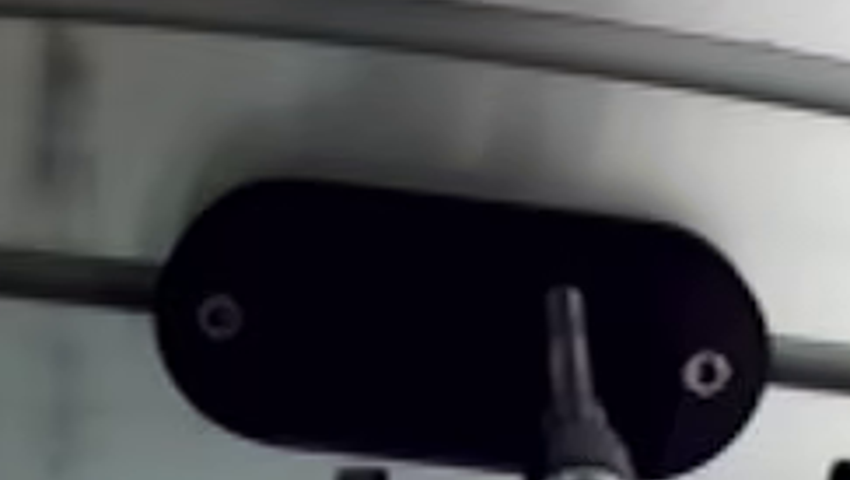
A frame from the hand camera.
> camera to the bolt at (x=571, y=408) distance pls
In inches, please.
7.6
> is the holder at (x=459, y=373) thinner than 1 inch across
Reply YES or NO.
NO
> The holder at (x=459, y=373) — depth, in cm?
21.8
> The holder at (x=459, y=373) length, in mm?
101
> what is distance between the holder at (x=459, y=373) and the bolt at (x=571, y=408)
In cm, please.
3.0
